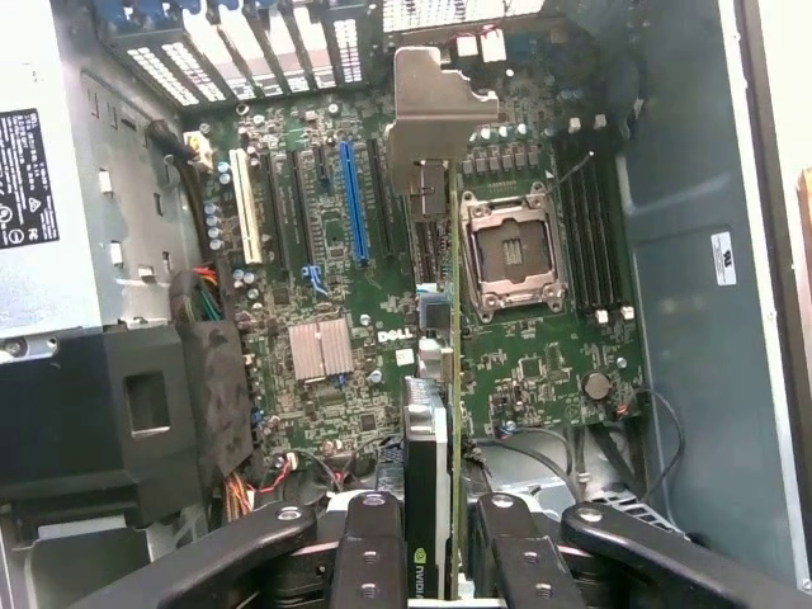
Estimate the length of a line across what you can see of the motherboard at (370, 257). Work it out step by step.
Physical span ≈ 31.1 cm
Endpoints: (220, 280), (620, 220)
Span in the image = √((620 - 220)² + (280 - 220)²) = 404 px
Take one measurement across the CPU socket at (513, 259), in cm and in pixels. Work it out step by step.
Physical span ≈ 8.3 cm
Endpoints: (505, 198), (520, 304)
Span in the image = √((520 - 505)² + (304 - 198)²) = 107 px
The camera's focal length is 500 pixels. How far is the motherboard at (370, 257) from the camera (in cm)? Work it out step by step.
Distance = focal length · physical span / span in the image = 500 · 31.1 / 404 = 38.5 cm
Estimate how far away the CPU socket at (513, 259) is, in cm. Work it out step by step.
Distance = focal length · physical span / span in the image = 500 · 8.3 / 107 = 38.8 cm
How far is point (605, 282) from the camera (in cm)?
38.9
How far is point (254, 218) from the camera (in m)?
0.379
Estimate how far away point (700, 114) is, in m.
0.281
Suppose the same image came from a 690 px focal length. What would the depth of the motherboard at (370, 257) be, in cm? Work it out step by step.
Distance = focal length · physical span / span in the image = 690 · 31.1 / 404 = 53.1 cm
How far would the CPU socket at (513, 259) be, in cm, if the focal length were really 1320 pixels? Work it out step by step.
Distance = focal length · physical span / span in the image = 1320 · 8.3 / 107 = 102.4 cm
